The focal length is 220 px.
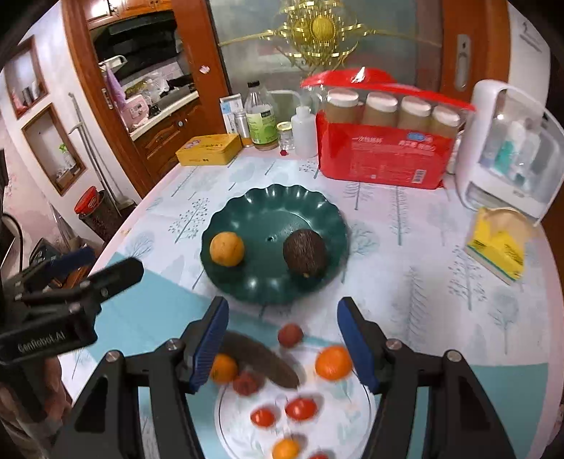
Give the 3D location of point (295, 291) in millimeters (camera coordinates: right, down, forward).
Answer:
(18, 82, 286)

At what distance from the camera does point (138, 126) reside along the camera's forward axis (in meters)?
1.071

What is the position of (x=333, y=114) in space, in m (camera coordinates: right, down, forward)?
(0.085, -0.194, 0.329)

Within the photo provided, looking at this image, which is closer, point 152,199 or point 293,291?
point 293,291

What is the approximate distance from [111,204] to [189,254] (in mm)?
1194

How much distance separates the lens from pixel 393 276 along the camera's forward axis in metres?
0.297

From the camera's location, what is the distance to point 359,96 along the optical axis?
0.309 m

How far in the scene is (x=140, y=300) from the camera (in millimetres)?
326

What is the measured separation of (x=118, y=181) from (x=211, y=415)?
1.549 m

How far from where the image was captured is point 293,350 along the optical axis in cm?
25.2

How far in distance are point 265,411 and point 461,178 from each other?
54.7 centimetres

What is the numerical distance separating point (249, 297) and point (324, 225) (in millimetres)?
169

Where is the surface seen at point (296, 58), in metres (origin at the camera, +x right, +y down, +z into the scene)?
(0.037, -0.456, 0.456)

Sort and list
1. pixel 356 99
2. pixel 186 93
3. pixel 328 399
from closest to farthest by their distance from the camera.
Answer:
1. pixel 328 399
2. pixel 356 99
3. pixel 186 93

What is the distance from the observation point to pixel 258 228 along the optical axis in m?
0.387

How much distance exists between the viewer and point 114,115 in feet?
2.641

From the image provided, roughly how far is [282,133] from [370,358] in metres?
0.556

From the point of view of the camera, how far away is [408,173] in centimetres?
38.5

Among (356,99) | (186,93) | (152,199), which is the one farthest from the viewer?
(186,93)

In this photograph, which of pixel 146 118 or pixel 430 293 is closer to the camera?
pixel 430 293

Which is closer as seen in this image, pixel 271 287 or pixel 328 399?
pixel 328 399

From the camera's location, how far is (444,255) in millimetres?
302

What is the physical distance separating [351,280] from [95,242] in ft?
5.388
